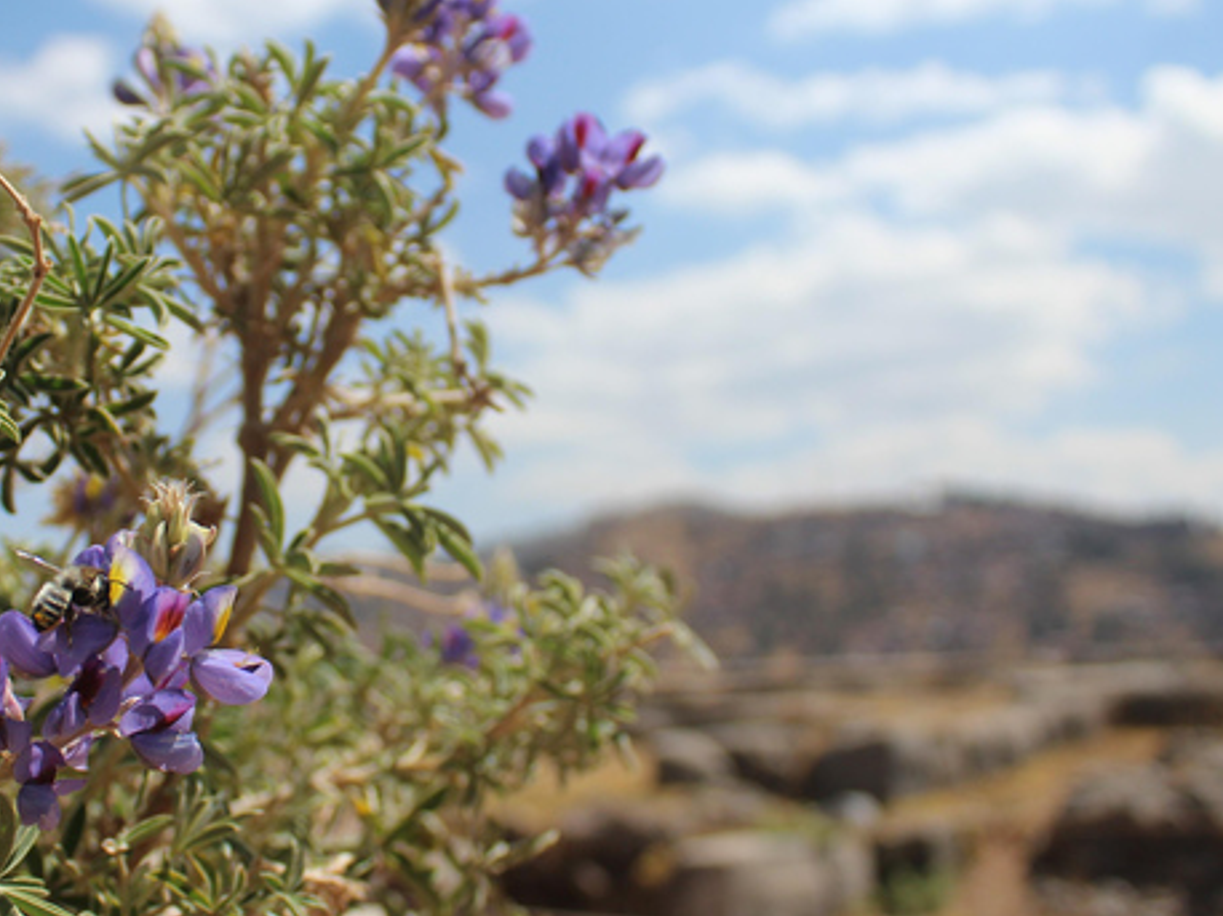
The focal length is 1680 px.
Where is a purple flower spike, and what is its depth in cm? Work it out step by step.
Location: (580, 190)
Edges: (538, 252), (628, 129)
Span in the image = √((628 - 538)² + (252 - 129)²) = 152 px
Actual span ≈ 3.7 cm
Distance = focal length × actual span / span in the image = 1680 × 3.7 / 152 = 40.9 cm
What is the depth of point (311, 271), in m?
0.436
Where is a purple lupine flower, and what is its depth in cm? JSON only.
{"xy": [108, 676], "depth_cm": 26.5}
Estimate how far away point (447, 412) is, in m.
0.416
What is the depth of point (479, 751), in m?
0.448
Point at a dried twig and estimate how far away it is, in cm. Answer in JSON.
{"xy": [33, 247], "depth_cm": 31.0}
